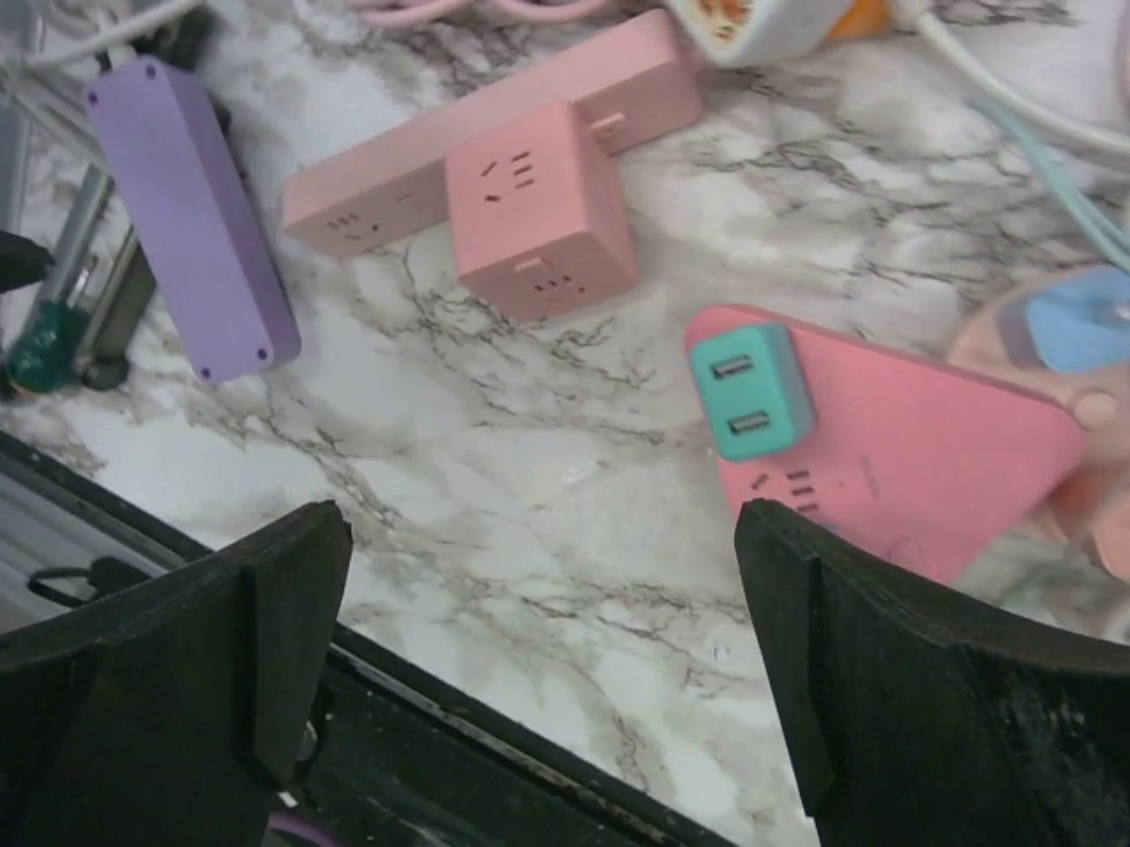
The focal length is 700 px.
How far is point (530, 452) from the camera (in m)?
0.35
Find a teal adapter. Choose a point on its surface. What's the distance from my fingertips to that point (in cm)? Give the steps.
Where the fingertips would meet: at (541, 519), depth ≈ 14.9 cm
Teal adapter: at (747, 369), depth ≈ 21.2 cm
Ahead = object depth − fingertip depth = 21.2 − 14.9 = 6.3 cm
Right of the fingertips ≈ 6.0 cm
Down from the fingertips ≈ -3.7 cm
Distance = √(ahead² + right² + down²) = √(6.3² + 6.0² + (-3.7)²) = 9.5 cm
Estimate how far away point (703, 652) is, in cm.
32.8
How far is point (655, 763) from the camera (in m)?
0.34
